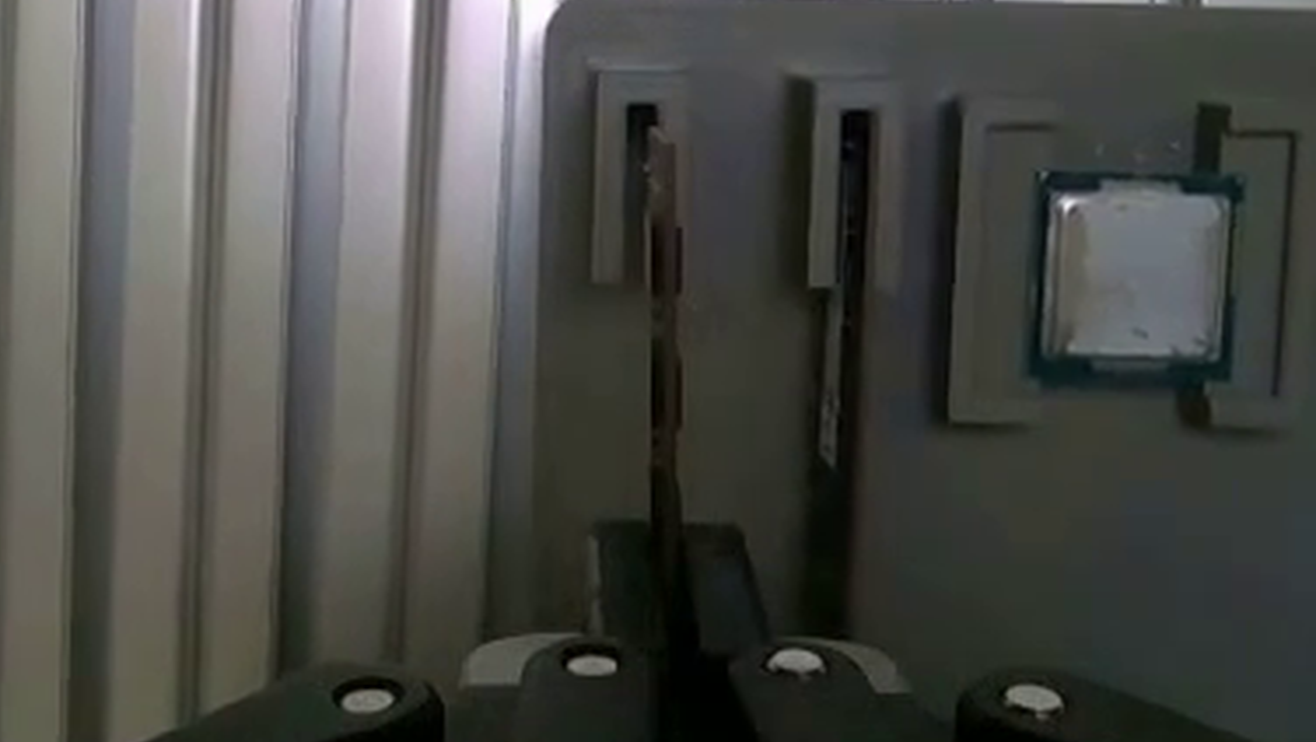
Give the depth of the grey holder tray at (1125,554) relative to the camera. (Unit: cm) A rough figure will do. about 26 centimetres
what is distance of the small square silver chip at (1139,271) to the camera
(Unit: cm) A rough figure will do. about 24 centimetres
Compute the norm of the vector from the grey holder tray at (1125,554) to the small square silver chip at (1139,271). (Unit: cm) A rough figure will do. about 6 centimetres
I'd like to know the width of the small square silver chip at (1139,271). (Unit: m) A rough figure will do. about 0.04 metres
